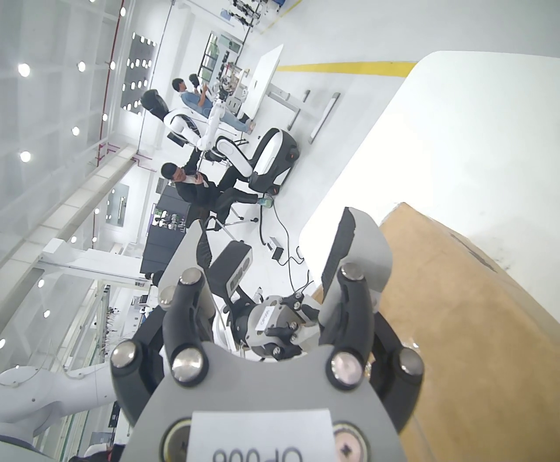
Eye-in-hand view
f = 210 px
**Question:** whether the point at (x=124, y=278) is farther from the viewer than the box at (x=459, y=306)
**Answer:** Yes

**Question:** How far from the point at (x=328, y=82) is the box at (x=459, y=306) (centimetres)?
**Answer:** 244.2 centimetres

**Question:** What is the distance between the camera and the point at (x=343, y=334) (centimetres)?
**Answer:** 6.6 centimetres

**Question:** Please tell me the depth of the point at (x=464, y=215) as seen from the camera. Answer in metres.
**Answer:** 0.301 metres

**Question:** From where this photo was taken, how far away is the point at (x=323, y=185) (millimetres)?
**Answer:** 1682 millimetres

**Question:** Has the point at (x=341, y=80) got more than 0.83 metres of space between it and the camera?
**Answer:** Yes

